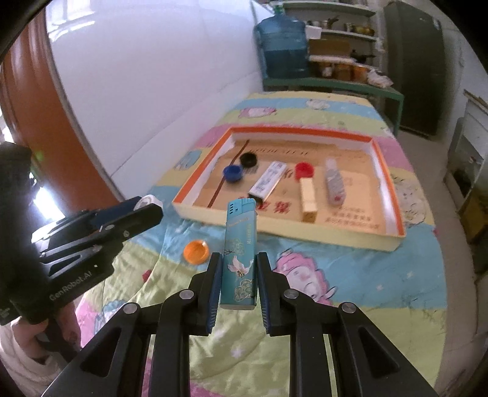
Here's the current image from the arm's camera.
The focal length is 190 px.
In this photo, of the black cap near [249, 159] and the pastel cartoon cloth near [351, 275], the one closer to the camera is the pastel cartoon cloth.
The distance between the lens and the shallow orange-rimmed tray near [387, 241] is 16.1 cm.
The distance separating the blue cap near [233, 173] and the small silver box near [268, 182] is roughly 6.6 cm.
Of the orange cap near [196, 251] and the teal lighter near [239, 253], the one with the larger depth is the orange cap.
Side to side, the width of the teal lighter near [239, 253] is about 2.2 cm.
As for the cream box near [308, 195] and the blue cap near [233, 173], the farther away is the blue cap.
